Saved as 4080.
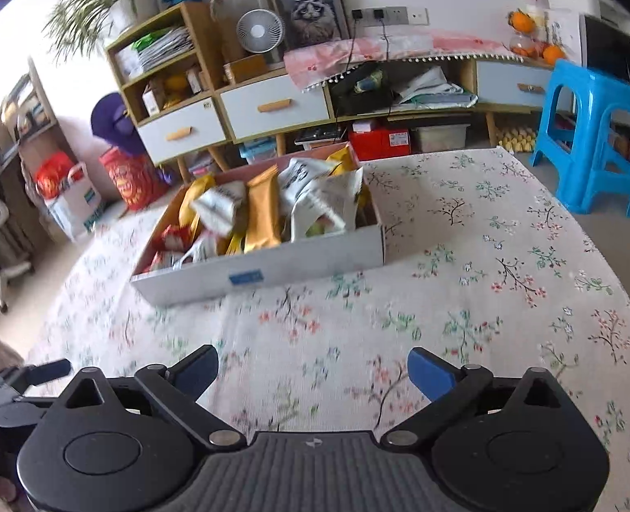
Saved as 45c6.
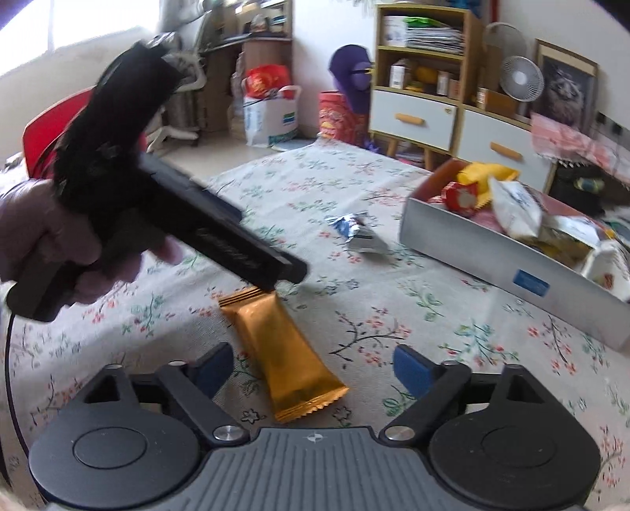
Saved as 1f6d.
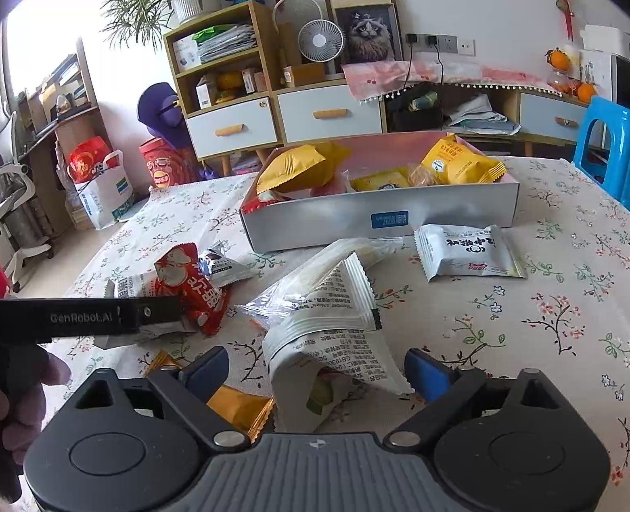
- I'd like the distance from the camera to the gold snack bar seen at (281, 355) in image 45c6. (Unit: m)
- 0.157 m
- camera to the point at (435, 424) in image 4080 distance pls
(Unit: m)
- 0.058 m
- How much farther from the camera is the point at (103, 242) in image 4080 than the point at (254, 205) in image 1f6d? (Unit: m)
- 0.220 m
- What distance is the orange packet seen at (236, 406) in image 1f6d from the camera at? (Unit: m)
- 0.140 m
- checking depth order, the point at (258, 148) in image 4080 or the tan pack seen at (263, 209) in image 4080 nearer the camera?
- the tan pack seen at (263, 209) in image 4080
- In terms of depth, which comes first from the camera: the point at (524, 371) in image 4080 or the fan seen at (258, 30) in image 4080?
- the point at (524, 371) in image 4080
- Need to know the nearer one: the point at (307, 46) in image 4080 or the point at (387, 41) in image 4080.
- the point at (387, 41) in image 4080
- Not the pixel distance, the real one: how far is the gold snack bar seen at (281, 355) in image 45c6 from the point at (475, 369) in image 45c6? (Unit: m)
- 0.119 m
